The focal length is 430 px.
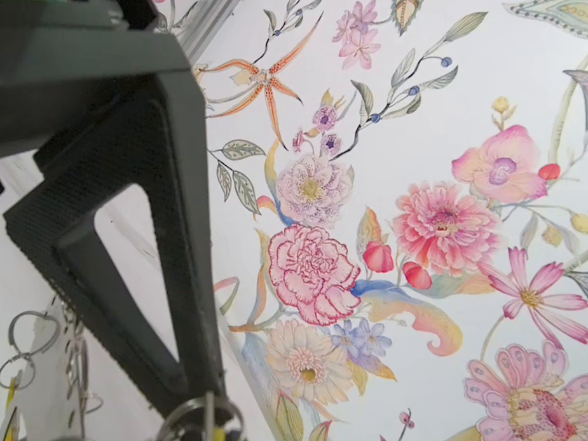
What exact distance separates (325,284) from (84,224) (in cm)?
56.3

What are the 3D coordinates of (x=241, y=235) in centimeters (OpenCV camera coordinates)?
(-9.6, 2.3, 73.0)

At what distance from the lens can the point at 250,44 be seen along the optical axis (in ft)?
2.431

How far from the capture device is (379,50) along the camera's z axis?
2.092 ft

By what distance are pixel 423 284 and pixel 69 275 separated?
1.784 ft

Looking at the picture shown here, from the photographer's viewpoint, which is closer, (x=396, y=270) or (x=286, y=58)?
(x=396, y=270)

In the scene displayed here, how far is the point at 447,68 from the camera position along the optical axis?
0.597 metres

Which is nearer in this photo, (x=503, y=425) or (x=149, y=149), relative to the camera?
(x=149, y=149)

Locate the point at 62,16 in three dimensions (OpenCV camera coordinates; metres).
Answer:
(-0.042, -0.035, 0.070)

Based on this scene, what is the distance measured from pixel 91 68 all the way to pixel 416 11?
2.060 ft

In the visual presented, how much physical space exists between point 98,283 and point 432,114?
56.3 cm

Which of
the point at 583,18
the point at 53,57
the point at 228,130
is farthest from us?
the point at 228,130

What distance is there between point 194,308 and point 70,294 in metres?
0.039

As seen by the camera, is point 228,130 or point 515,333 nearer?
point 515,333

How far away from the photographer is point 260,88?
0.728 meters

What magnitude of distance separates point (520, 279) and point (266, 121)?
41.0 cm

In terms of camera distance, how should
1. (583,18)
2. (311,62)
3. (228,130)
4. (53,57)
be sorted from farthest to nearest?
(228,130)
(311,62)
(583,18)
(53,57)

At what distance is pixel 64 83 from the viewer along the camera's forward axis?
0.217 ft

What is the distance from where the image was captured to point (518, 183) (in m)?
0.557

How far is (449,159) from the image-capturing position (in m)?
0.591

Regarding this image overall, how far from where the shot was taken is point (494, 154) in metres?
0.570

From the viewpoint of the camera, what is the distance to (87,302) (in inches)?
4.19

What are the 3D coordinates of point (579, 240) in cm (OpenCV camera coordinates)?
(29.5, 1.9, 53.0)
